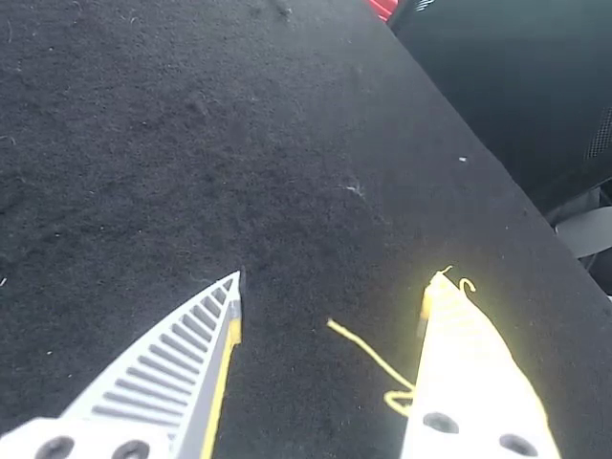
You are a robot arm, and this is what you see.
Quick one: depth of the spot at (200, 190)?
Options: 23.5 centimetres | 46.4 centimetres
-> 23.5 centimetres
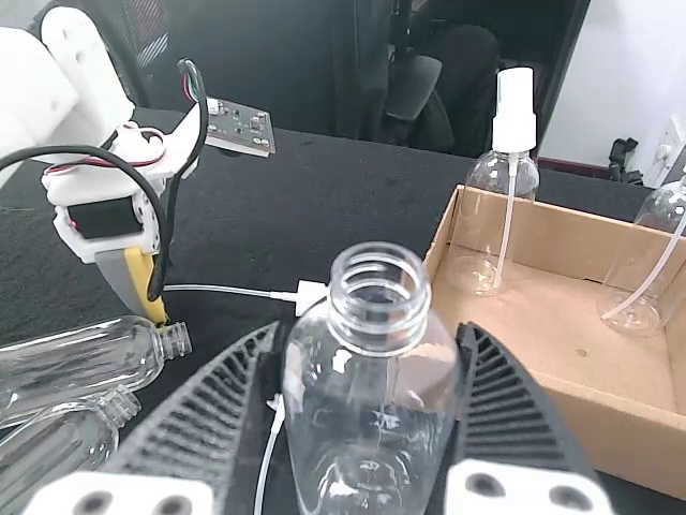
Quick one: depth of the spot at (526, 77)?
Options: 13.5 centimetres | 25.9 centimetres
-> 25.9 centimetres
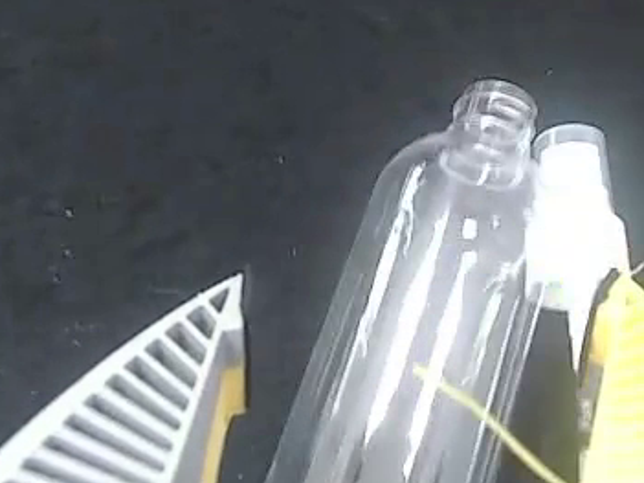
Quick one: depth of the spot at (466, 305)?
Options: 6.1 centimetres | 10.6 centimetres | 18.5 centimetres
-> 18.5 centimetres
